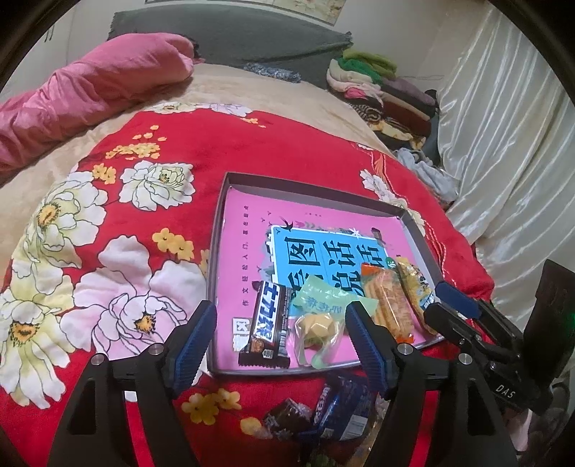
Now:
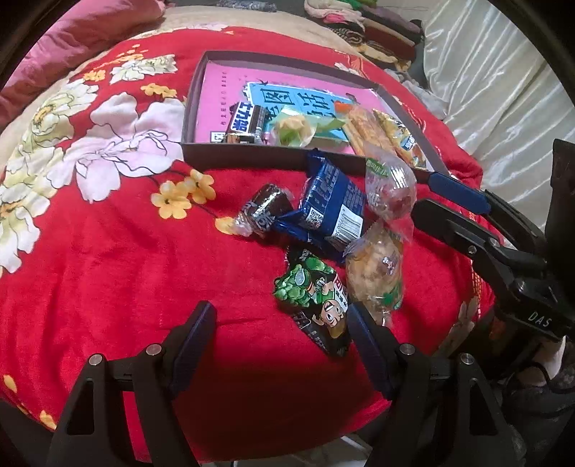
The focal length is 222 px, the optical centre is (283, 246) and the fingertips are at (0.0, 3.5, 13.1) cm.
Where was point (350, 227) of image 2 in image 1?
[356, 429]
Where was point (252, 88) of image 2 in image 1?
[276, 238]
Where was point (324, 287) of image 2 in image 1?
out of view
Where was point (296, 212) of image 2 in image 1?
[311, 432]
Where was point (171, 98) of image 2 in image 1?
[188, 262]
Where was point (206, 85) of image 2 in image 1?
[226, 232]
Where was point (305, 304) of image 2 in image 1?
out of view
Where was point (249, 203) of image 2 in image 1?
[272, 419]
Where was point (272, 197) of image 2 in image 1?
[292, 416]
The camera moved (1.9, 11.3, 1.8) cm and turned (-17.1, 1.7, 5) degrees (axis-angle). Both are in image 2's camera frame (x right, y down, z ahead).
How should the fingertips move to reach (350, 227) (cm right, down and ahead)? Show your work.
Same point in image 1: (356, 429)
Lens distortion: too large to triangulate
Depth ~ 14.9 cm
Right of the camera ~ 4.7 cm
Down from the camera ~ -1.3 cm
From the fingertips = (right, down, depth) - fingertips = (4.7, -1.3, 14.9) - (0.0, 3.5, 13.1) = (4.7, -4.8, 1.8) cm
Would the fingertips close on that exact spot? no
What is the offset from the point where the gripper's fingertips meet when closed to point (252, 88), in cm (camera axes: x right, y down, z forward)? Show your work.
Same point in image 1: (276, 238)
Lens distortion: too large to triangulate
Depth ~ 22.4 cm
Right of the camera ~ -3.8 cm
Down from the camera ~ -19.6 cm
From the fingertips = (right, down, depth) - fingertips = (-3.8, -19.6, 22.4) - (0.0, 3.5, 13.1) = (-3.8, -23.1, 9.3) cm
Would the fingertips close on that exact spot? no
